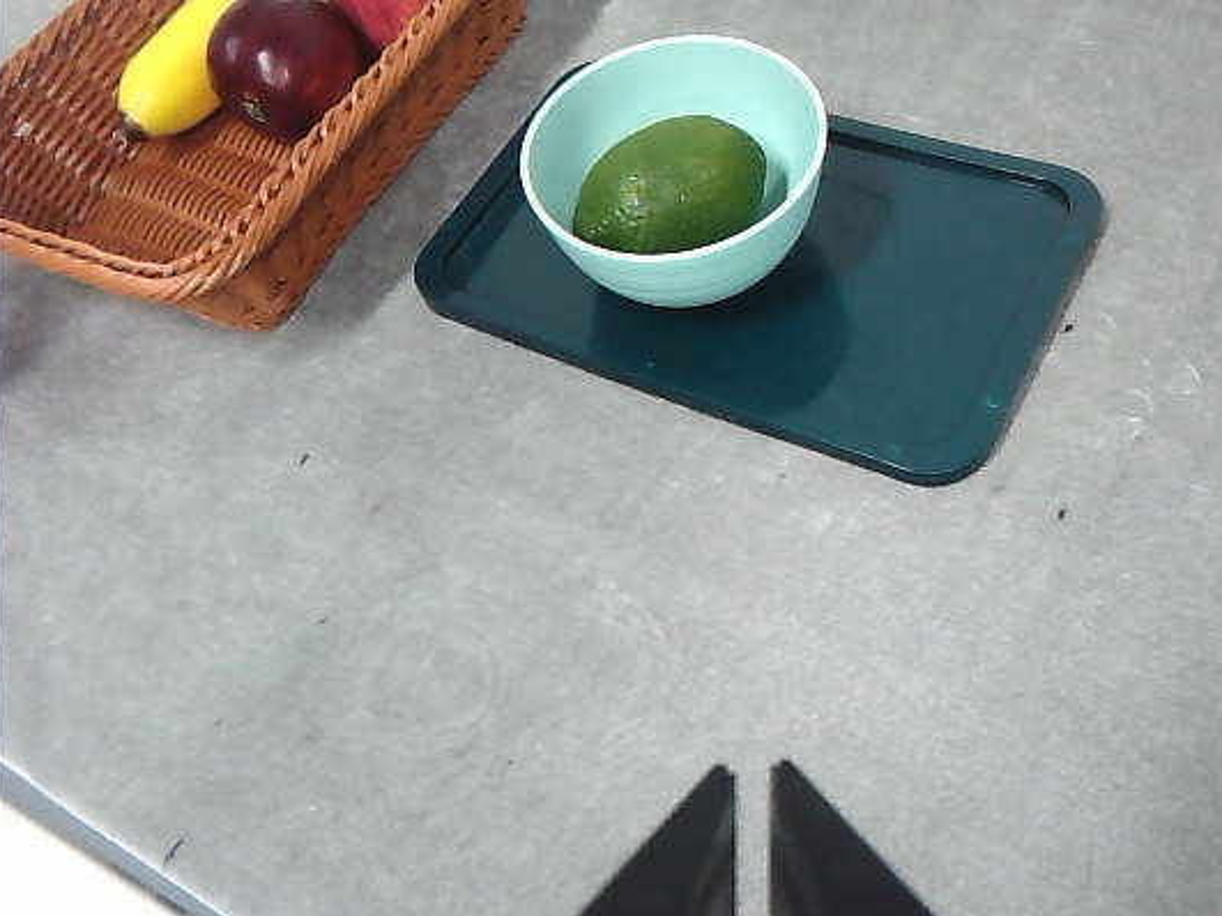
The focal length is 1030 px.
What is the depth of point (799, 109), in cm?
40.0
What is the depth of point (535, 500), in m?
0.403
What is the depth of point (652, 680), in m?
0.362
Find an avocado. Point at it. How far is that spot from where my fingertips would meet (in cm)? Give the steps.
Where the fingertips would meet: at (756, 798), depth ≈ 12.3 cm
Avocado: at (668, 185), depth ≈ 39.1 cm
Ahead = object depth - fingertip depth = 39.1 - 12.3 = 26.8 cm
Right of the fingertips ≈ -3.1 cm
Down from the fingertips ≈ -16.7 cm
Distance = sqrt(ahead^2 + right^2 + down^2) = sqrt(26.8^2 + (-3.1)^2 + (-16.7)^2) = 31.7 cm
